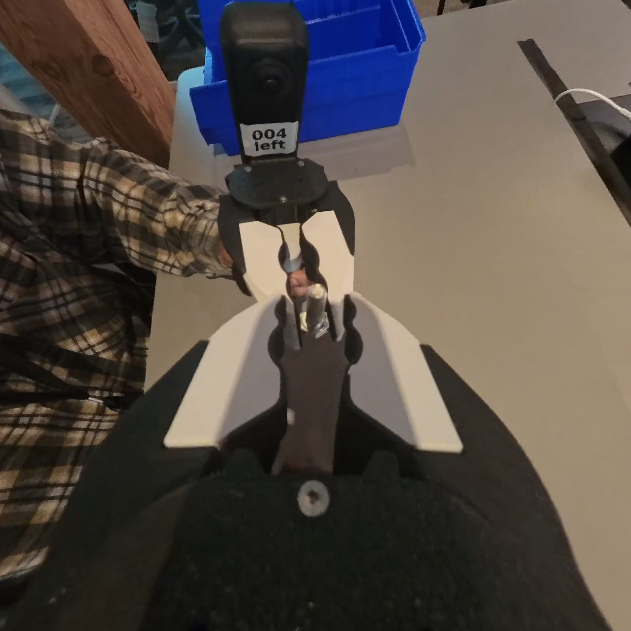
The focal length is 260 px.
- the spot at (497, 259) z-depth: 31.0 cm.
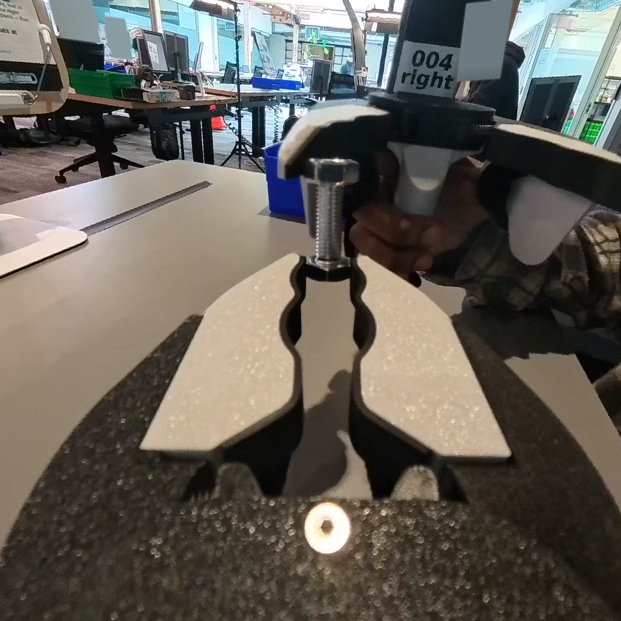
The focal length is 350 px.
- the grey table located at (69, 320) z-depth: 32.7 cm.
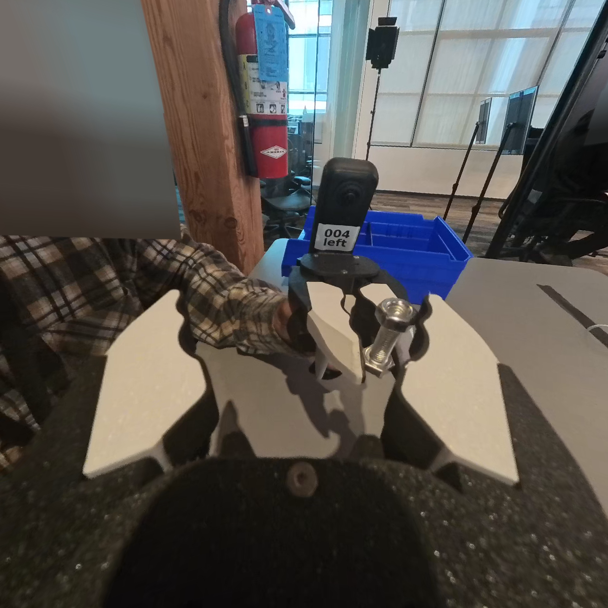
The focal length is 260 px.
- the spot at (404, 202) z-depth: 421.4 cm.
